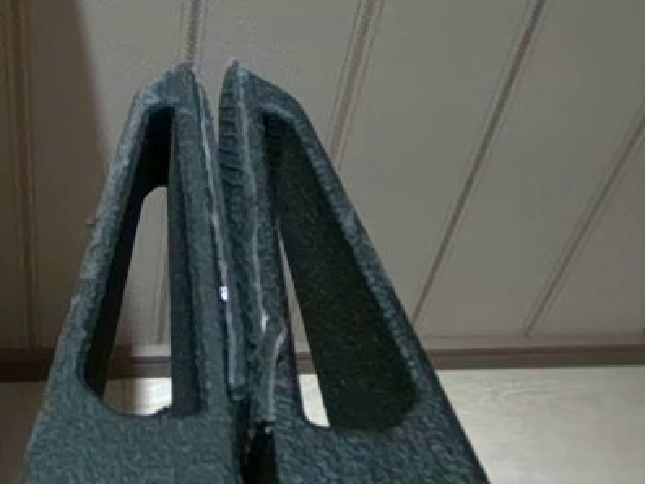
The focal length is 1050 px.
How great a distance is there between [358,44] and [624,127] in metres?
0.265

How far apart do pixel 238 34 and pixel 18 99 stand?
0.184 metres

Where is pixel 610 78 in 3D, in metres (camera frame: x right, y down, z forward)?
(0.227, -0.135, 0.893)

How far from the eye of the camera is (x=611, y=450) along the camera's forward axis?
113.0 centimetres

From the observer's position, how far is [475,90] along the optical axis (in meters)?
0.878

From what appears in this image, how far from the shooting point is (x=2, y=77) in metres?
0.784

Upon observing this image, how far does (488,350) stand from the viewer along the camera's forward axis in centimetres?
118.6

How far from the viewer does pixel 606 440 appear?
113.6cm

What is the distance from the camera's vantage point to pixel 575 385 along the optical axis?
1169mm

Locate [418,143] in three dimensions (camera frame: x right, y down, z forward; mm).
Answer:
(78, -86, 925)

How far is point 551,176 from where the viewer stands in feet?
3.236

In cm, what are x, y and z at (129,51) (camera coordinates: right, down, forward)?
(-14.9, -14.7, 78.5)

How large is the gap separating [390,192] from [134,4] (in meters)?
0.325

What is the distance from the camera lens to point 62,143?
2.814 feet

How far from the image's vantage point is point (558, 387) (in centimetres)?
116.2
